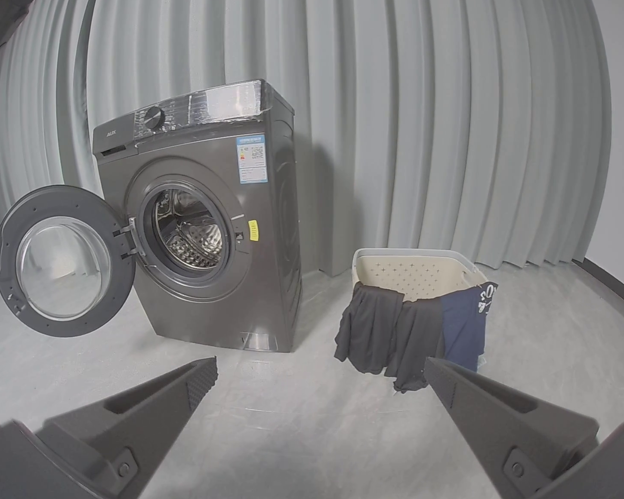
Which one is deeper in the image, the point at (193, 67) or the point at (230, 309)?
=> point at (193, 67)
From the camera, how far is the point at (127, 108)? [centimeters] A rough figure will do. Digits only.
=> 91
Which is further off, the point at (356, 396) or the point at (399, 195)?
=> point at (399, 195)
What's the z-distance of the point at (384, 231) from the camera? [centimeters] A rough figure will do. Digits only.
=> 112
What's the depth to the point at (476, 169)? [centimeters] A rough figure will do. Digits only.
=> 96
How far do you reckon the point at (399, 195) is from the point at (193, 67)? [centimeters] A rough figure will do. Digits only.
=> 123
